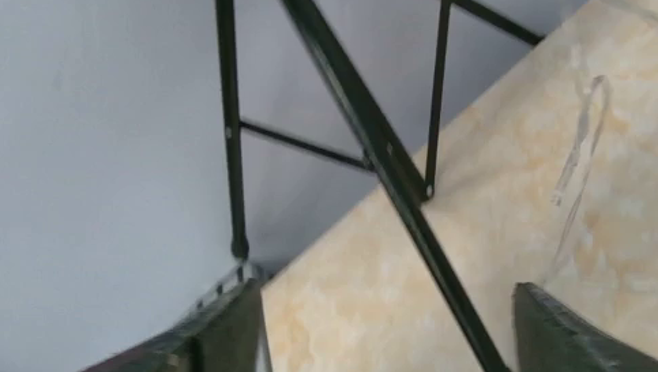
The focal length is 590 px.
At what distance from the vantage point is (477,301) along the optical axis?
1.236ft

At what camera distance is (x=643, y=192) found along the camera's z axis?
0.334 m

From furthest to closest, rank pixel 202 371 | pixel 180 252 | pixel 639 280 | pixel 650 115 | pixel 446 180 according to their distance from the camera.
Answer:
pixel 180 252 > pixel 446 180 > pixel 650 115 > pixel 639 280 > pixel 202 371

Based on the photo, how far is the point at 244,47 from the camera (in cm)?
50.9

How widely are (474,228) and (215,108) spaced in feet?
0.828

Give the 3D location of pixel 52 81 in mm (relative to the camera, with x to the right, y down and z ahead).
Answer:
(-215, -82, 496)

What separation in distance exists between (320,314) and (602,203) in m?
0.243

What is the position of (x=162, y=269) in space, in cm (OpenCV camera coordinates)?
(-16.3, 8.3, 60.7)

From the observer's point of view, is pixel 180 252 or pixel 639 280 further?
pixel 180 252

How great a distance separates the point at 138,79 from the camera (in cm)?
50.8

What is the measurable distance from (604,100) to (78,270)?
49.2 centimetres

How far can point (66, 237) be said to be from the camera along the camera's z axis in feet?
1.862

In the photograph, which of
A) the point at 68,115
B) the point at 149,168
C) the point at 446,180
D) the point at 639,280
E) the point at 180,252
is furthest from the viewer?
the point at 180,252

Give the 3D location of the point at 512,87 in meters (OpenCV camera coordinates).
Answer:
(0.155, -0.082, 0.484)

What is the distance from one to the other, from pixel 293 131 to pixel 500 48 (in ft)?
0.664

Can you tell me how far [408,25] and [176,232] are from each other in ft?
0.962

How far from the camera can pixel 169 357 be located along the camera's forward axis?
0.096 m

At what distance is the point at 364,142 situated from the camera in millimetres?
328

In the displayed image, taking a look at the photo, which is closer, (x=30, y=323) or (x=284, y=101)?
(x=284, y=101)

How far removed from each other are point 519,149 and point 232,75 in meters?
0.221

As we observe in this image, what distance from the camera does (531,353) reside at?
12.2cm

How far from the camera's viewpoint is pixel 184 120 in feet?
1.751

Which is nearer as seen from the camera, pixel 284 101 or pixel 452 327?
pixel 452 327
